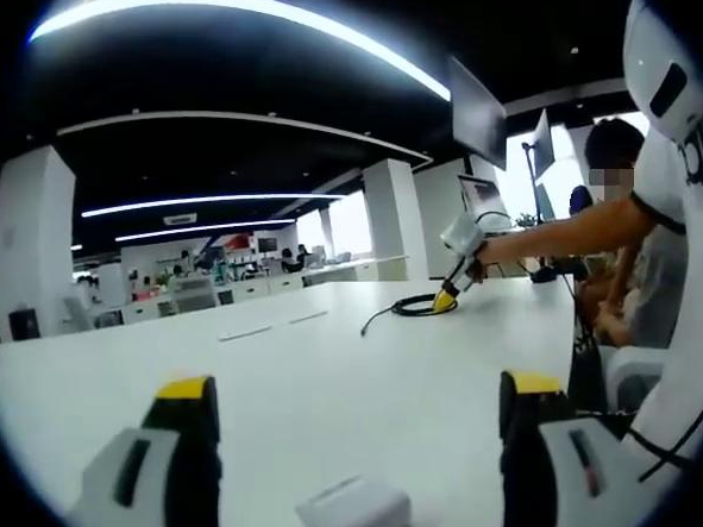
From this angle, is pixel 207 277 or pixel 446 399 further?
pixel 207 277

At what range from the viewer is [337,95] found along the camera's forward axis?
258.0 centimetres

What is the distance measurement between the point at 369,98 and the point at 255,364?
3327 millimetres

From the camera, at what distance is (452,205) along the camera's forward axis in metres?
4.904

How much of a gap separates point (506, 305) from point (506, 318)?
8.7 cm

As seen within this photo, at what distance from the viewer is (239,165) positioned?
3754mm

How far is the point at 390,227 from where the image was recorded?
464.2cm

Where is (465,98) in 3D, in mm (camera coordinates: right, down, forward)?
(414, -604, 699)

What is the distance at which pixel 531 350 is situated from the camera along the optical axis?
0.237 metres

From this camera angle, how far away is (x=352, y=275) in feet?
11.215

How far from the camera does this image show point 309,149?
3.854m

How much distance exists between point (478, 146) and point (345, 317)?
0.793 meters

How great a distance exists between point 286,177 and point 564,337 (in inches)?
204.07

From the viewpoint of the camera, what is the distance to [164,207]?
4.273 metres

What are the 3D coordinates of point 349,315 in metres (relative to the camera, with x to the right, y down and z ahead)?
(-0.006, 0.128, 0.607)

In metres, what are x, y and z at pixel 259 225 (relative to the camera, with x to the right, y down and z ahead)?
(-2.463, -1.019, 6.383)

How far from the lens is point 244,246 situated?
611.7 cm

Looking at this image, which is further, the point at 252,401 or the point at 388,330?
the point at 388,330

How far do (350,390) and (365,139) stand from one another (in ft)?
13.367

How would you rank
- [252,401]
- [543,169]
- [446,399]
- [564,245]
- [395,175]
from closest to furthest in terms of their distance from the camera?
[446,399] → [252,401] → [564,245] → [543,169] → [395,175]

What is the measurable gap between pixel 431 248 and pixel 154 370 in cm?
553.7

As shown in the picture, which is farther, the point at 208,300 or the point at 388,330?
the point at 208,300

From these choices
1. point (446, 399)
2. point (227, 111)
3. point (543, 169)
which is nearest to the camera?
point (446, 399)
